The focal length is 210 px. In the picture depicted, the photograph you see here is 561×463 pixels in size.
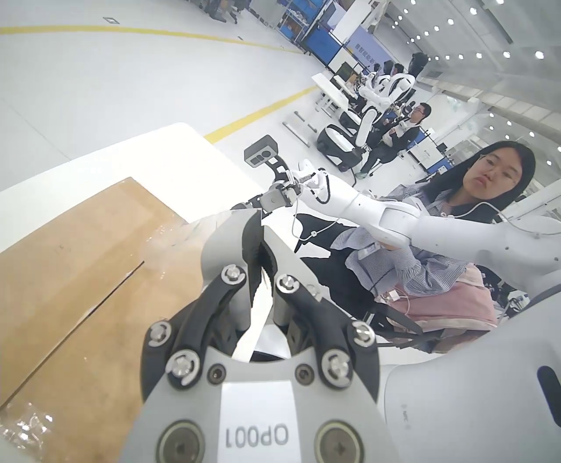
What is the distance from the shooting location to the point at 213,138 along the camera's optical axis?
1876 mm

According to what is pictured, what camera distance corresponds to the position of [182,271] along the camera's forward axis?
0.307 meters

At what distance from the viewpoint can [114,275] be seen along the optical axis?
0.842 feet

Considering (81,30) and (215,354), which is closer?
(215,354)

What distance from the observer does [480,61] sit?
4.788m

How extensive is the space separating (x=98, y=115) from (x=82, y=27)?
120.2cm

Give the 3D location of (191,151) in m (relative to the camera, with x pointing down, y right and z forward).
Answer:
(-0.251, -0.247, 0.689)

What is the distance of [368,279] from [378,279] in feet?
0.137

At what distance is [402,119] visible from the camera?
3036 mm

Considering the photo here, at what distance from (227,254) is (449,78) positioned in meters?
9.201

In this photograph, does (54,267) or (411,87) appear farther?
(411,87)

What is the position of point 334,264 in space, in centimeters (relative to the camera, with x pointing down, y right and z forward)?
(17.4, 32.6, 100.7)

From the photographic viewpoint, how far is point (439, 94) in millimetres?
5809

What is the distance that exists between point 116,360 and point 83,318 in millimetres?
58

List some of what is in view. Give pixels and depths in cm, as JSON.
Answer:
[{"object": "tape", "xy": [193, 232], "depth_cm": 35.1}]

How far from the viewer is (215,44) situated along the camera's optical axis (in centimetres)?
308.1

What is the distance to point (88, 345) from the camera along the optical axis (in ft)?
0.688

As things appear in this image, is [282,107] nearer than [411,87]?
No
